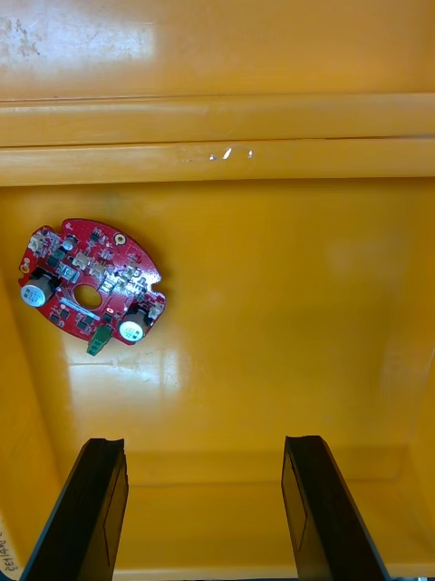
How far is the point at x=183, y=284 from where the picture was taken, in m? around 0.236 metres
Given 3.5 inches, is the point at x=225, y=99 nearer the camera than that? no
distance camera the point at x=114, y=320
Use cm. around 23.8 centimetres
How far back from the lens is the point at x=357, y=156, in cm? around 14.3 centimetres
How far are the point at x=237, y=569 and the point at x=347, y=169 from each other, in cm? around 29.2 centimetres
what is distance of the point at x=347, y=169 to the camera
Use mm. around 145 millimetres
